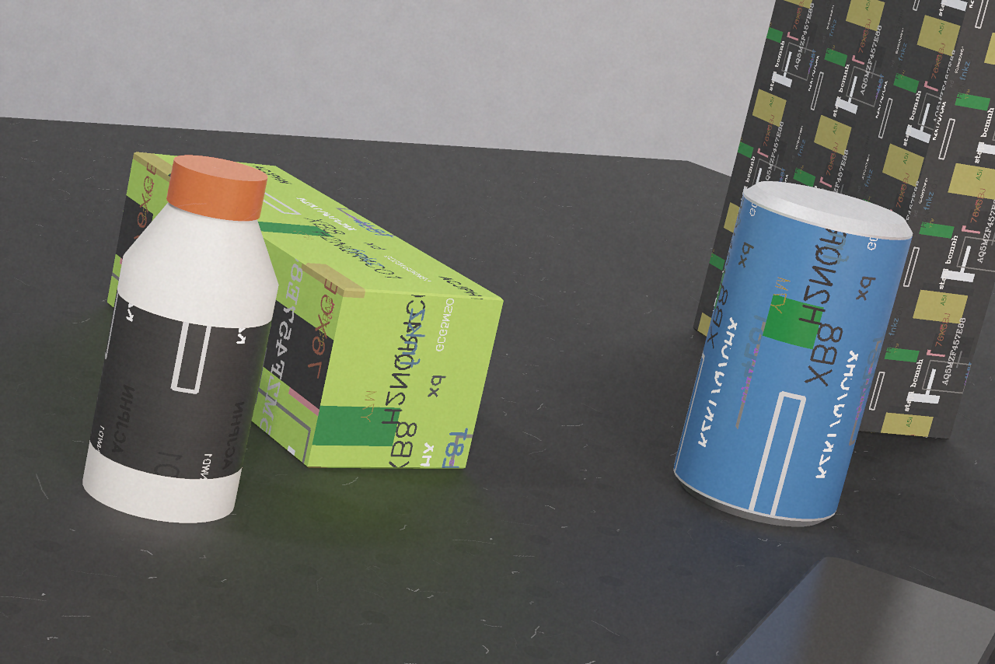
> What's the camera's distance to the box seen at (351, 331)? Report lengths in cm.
The camera is 72.6 cm from the box seen at (351, 331).
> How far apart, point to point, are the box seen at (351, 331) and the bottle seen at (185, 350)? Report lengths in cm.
They're about 9.7 cm apart.
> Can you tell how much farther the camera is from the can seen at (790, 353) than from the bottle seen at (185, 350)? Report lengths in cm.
by 13.0 cm
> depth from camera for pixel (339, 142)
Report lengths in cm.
Its depth is about 139.2 cm.
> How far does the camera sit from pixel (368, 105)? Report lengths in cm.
Somewhere near 377.4 cm.
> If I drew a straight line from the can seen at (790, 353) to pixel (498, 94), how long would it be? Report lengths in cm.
About 299.5 cm apart.
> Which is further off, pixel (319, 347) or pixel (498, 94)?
Pixel (498, 94) is further.
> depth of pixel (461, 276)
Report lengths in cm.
The depth is 77.7 cm.
